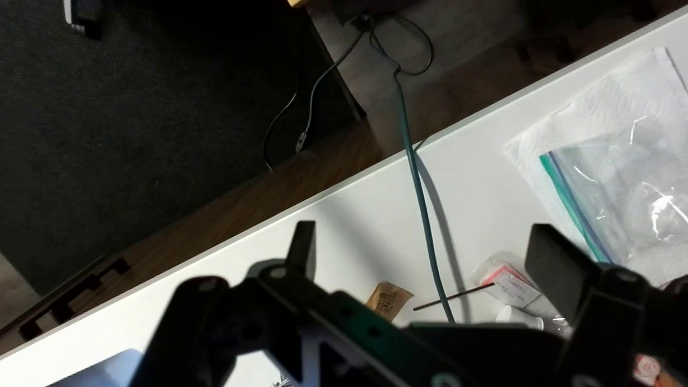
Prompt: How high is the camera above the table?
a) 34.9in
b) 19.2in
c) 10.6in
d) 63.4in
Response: b) 19.2in

